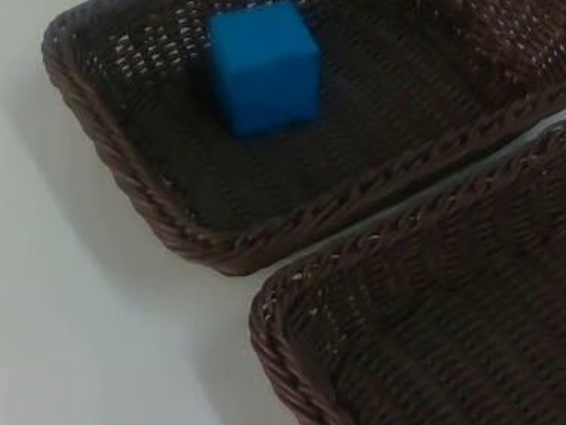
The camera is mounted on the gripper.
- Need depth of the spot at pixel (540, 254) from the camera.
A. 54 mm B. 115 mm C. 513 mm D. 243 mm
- C. 513 mm
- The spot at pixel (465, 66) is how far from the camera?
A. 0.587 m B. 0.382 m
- A. 0.587 m
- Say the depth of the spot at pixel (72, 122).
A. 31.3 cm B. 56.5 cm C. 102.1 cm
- B. 56.5 cm
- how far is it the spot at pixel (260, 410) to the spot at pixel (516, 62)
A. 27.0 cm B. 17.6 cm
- A. 27.0 cm
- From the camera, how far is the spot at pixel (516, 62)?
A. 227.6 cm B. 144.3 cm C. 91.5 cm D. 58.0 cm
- D. 58.0 cm
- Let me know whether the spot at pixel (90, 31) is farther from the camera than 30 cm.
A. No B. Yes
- B. Yes
